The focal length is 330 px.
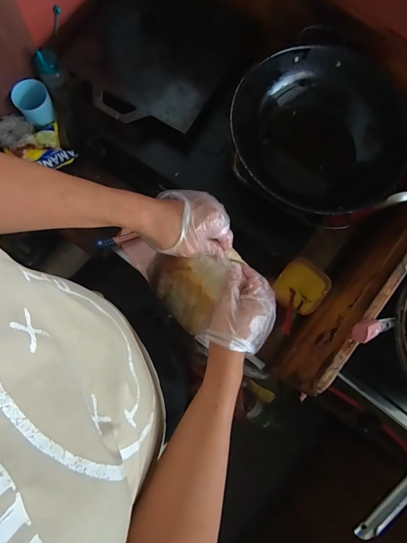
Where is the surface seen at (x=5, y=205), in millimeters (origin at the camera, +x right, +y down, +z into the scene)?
(-215, -72, 341)

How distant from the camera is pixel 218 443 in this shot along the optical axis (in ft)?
1.201

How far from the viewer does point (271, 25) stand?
23.95 inches

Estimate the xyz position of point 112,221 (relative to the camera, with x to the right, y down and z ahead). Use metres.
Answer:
(-0.110, -0.061, 0.383)

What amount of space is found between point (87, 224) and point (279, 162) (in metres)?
0.405

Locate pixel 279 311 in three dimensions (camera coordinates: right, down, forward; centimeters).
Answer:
(15.0, 7.9, 65.9)

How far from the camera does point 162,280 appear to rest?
0.593m

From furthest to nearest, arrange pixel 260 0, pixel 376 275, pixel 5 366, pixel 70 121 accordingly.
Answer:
pixel 70 121 → pixel 260 0 → pixel 376 275 → pixel 5 366

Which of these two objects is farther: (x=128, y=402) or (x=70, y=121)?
(x=70, y=121)

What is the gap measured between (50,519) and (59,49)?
0.788m

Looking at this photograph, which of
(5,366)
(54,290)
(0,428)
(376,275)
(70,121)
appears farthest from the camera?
(70,121)

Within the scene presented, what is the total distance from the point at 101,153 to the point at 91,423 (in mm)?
592

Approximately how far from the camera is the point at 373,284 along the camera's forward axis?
518mm

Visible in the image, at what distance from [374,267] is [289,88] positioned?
346 millimetres

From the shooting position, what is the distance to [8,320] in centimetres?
23.2

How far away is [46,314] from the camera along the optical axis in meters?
0.280

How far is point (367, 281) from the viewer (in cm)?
54.2

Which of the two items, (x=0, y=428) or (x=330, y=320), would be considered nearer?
(x=0, y=428)

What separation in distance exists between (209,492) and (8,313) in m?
0.268

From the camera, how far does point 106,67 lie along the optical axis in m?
0.645

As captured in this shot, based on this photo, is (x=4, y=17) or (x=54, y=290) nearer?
(x=54, y=290)

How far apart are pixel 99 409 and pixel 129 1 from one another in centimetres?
78.1

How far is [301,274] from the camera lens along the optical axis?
2.307 feet
